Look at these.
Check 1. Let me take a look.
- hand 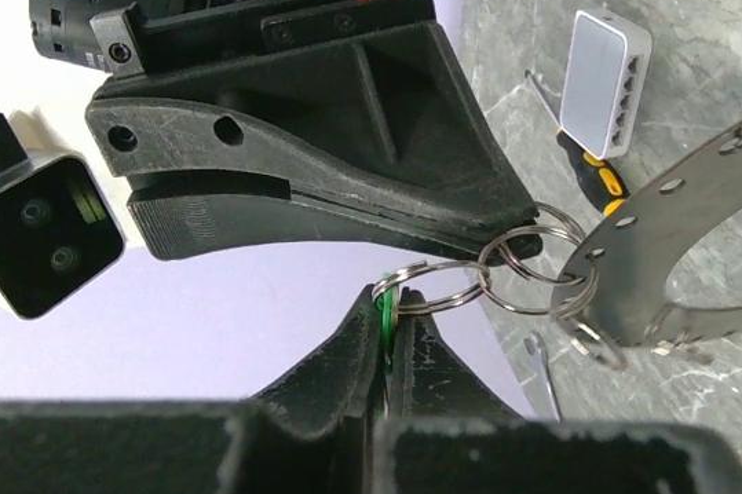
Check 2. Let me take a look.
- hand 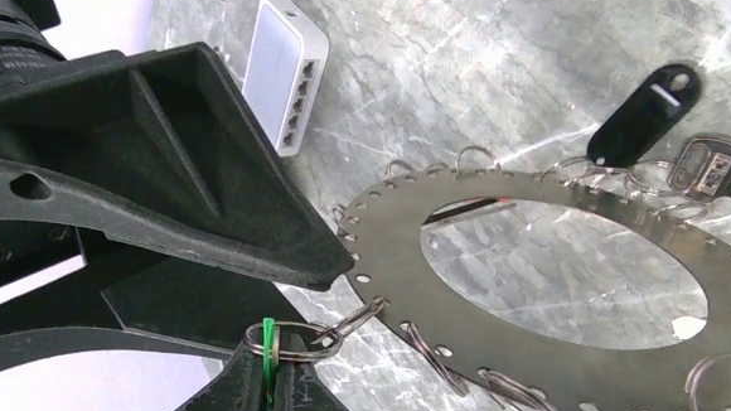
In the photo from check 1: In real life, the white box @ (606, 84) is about 4.3 inches long.
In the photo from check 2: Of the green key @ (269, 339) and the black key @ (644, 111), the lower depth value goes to the green key.
